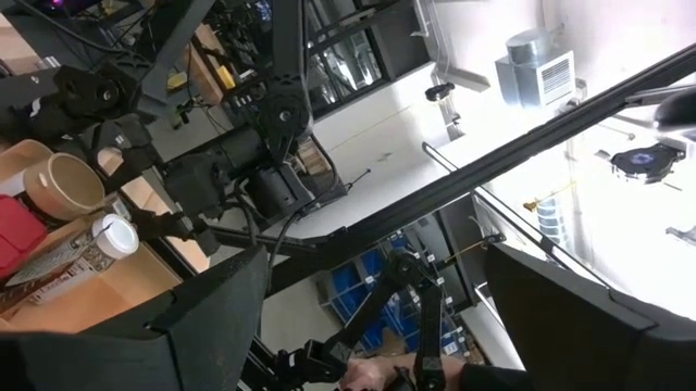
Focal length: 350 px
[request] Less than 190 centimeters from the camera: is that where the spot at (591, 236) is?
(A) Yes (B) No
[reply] B
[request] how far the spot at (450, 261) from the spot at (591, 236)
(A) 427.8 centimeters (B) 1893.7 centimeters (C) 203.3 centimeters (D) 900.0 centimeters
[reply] C
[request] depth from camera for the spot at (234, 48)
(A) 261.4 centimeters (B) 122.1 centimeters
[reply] A
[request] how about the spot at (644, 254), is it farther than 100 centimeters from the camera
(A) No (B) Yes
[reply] B
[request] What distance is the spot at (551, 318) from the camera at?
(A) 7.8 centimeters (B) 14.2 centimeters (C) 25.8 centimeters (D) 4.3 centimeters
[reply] A
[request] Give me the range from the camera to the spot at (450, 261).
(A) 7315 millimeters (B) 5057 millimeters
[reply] B
